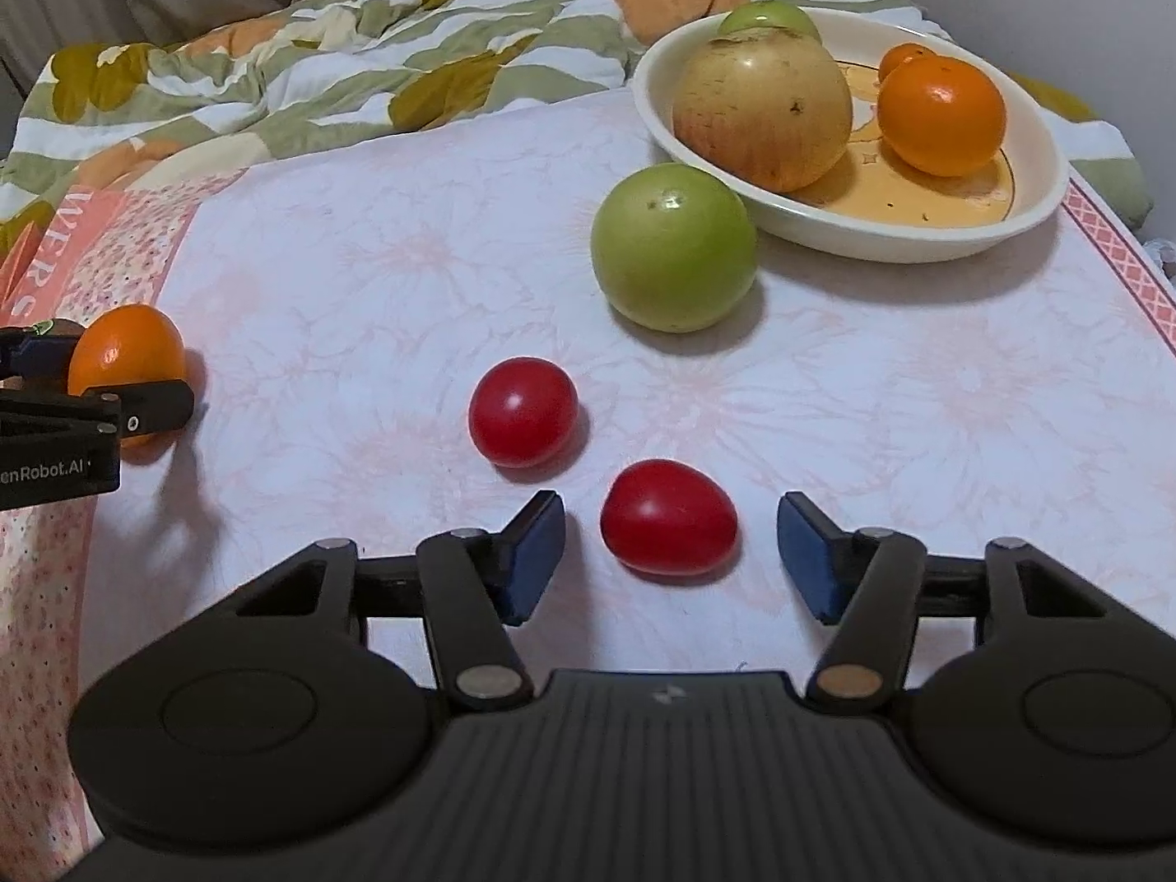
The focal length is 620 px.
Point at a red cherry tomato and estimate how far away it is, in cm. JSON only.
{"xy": [523, 404], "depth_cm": 16.7}
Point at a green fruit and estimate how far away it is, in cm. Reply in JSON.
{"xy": [674, 233], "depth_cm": 17.9}
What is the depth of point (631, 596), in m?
0.157
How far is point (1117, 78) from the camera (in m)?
0.611
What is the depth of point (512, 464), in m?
0.169
